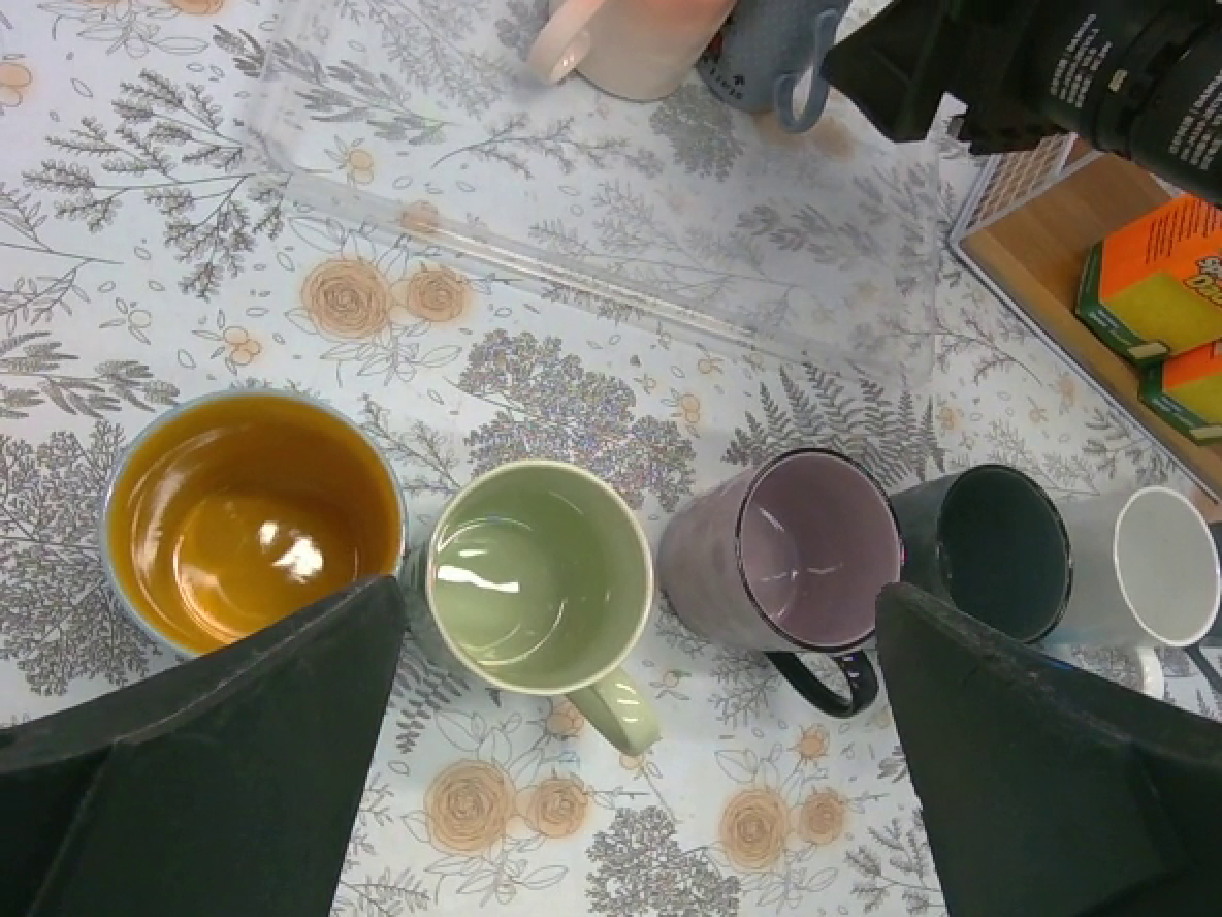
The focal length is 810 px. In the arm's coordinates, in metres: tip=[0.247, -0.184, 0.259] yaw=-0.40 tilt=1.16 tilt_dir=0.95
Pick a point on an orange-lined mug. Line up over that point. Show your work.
Orange-lined mug: pixel (254, 504)
Spot straight below the gripper: (451, 642)
Offset right in the picture: about -0.068 m
Offset up in the picture: about 0.056 m
Picture right, in the arm's axes = (cos(yaw), sin(yaw)) = (cos(-0.40), sin(-0.40)) = (0.921, -0.389)
Picture up, in the arm's axes = (-sin(yaw), cos(yaw)) = (0.389, 0.921)
Move = offset right * picture right + offset up * picture up = -0.068 * (0.921, -0.389) + 0.056 * (0.389, 0.921) = (-0.041, 0.078) m
Target = tip + move = (0.247, -0.184) + (-0.041, 0.078) = (0.206, -0.106) m
Distance to move = sqrt((-0.041)^2 + 0.078^2) = 0.088 m
Lined up before the move (within 0.02 m)? 0.088 >= 0.02, so no
